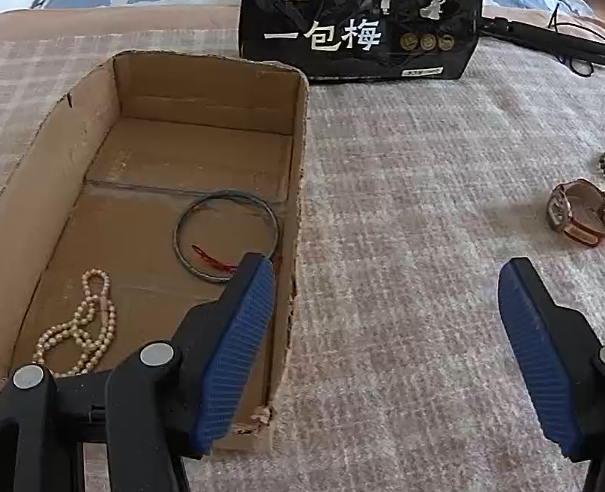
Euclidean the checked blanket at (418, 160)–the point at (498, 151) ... 79 mm
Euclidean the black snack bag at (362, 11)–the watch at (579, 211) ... 261 mm
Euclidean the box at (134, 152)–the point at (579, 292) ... 341 mm
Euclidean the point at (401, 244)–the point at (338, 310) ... 68 mm
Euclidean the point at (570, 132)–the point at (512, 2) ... 394 mm
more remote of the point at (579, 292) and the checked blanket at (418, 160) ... the checked blanket at (418, 160)
